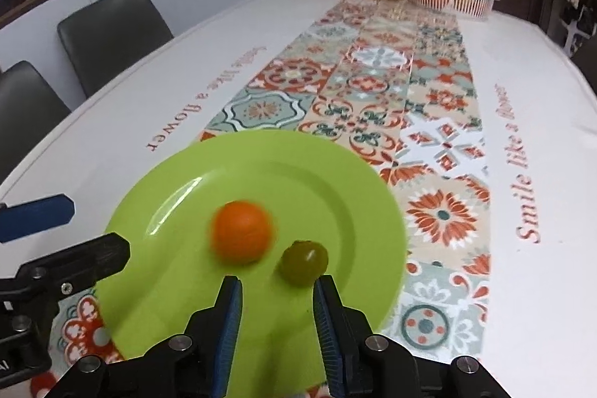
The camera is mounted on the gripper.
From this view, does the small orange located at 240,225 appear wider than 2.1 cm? yes
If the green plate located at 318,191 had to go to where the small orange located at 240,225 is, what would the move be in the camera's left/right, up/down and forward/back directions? 5.4 cm to the left, then 2.2 cm down, then 4.7 cm back
